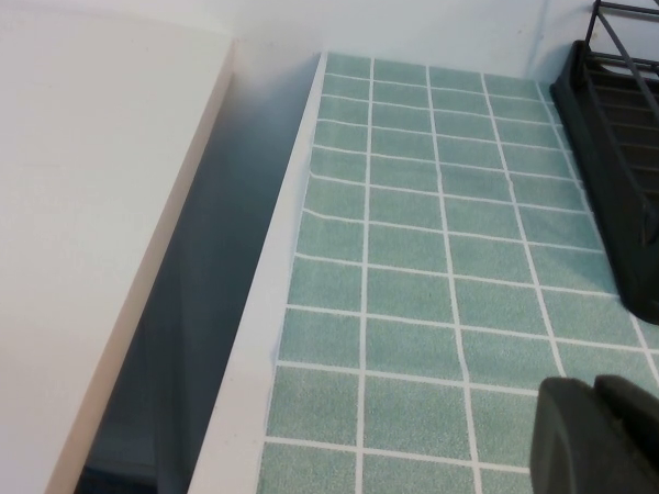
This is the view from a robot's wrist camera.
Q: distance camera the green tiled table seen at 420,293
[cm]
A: 36.9 cm.
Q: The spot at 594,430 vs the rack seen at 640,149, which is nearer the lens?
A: The spot at 594,430.
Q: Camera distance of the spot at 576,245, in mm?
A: 419 mm.
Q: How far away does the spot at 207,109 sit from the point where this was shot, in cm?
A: 52.8 cm.
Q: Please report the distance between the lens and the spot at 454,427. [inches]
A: 11.8 in.
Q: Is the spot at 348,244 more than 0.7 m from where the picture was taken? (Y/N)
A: N.
